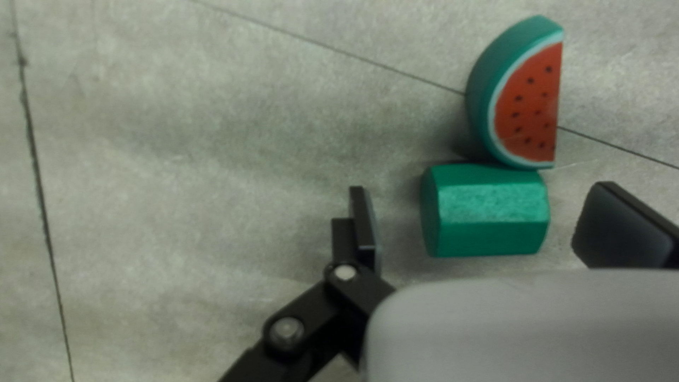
In camera coordinates, the surface at <68, 326> has a depth of 24.5 centimetres.
Comparing the surface at <538, 263> and the surface at <257, 107>, the smaller distance from the camera belongs to the surface at <257, 107>.
The z-distance from the camera to the surface at <365, 40> is 13.5 centimetres.
